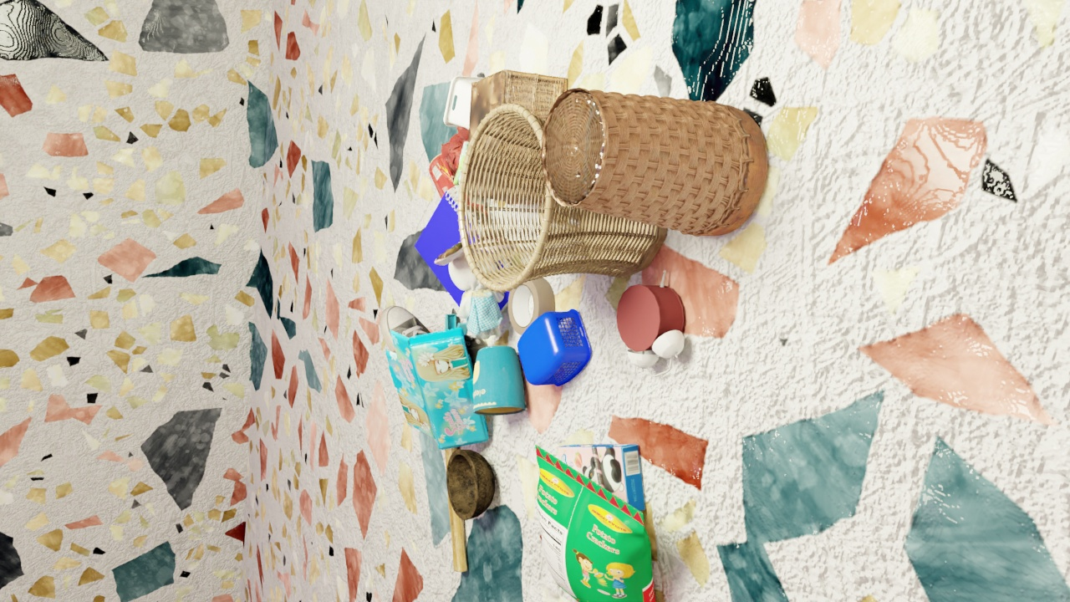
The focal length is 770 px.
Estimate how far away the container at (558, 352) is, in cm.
113.7
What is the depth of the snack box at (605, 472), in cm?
105.9
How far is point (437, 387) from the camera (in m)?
1.278
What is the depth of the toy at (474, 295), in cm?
125.3
